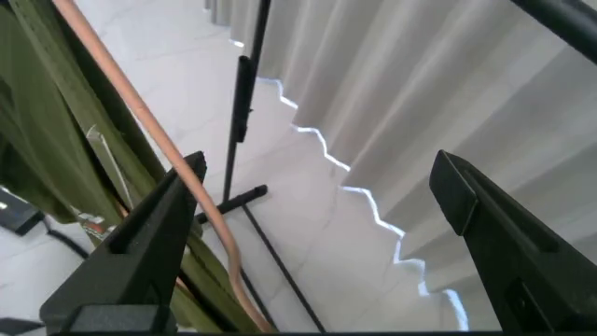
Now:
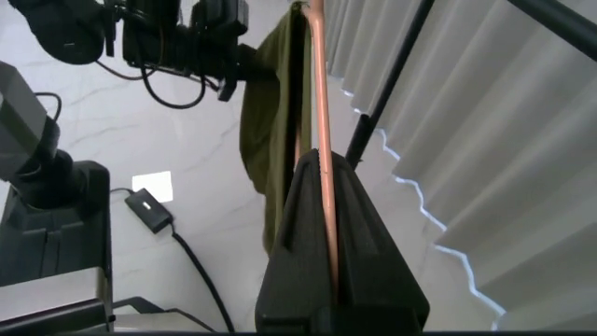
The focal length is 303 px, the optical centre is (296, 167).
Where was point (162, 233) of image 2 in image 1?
[33, 234]
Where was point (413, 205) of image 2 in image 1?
[317, 152]
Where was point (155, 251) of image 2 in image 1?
[25, 257]
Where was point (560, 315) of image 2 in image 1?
[443, 225]
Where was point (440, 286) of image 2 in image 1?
[350, 223]
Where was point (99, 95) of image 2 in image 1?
out of view
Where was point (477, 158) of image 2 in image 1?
[367, 96]
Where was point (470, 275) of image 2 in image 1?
[374, 208]
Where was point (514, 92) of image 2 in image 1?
[392, 27]
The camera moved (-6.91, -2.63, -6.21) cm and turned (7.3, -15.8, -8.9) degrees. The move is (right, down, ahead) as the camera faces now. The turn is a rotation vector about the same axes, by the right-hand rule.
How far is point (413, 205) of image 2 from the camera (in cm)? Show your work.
Match in image 1: (317, 152)
Lens distortion: small
Without the rotation = (317, 152) rotated by (-7.3, 15.8, 8.9) degrees = (404, 201)
Parallax in x = 404 - 413 = -9 px, too small to triangulate
Depth ≈ 152.1 cm
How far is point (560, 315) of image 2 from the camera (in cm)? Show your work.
Match in image 1: (443, 225)
Lens distortion: small
Without the rotation = (443, 225) rotated by (-7.3, 15.8, 8.9) degrees = (558, 318)
Parallax in y = 318 - 315 = 3 px, too small to triangulate
Depth ≈ 94.6 cm
